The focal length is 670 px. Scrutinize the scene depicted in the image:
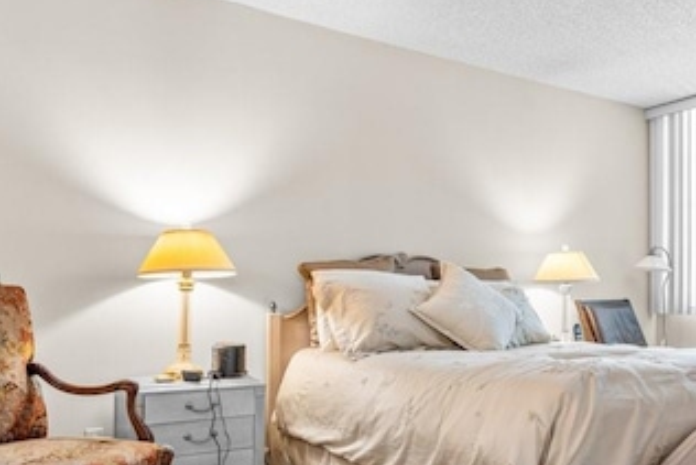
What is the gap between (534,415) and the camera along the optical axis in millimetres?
1894

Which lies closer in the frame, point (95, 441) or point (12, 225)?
point (95, 441)

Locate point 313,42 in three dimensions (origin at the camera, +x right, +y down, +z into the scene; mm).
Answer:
(-179, -1114, 4149)

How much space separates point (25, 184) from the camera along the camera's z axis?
336 cm

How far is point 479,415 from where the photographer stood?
2095 millimetres

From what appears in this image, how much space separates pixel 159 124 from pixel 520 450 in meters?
2.60

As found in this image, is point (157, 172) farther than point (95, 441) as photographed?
Yes

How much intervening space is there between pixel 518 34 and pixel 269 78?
1537 mm

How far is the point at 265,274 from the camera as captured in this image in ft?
12.7

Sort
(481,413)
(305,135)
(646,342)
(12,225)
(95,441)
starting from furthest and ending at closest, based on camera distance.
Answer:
(646,342) → (305,135) → (12,225) → (95,441) → (481,413)

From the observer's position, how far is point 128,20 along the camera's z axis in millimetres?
3656

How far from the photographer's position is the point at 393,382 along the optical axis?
2.65 meters

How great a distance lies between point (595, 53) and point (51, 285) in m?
3.53

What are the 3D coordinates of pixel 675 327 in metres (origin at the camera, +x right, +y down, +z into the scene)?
(2.82, 0.81, 5.45)

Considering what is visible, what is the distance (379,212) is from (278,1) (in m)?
1.34

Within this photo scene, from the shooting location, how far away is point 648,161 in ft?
18.7

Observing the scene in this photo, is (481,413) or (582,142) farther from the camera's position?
(582,142)

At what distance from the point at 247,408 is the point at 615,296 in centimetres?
354

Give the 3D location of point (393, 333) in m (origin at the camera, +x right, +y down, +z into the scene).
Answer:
(0.23, 0.49, 3.23)

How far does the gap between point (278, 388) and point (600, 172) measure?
3.27 m

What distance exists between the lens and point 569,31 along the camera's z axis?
4077mm

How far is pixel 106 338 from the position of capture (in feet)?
11.3

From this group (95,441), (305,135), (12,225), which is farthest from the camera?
(305,135)
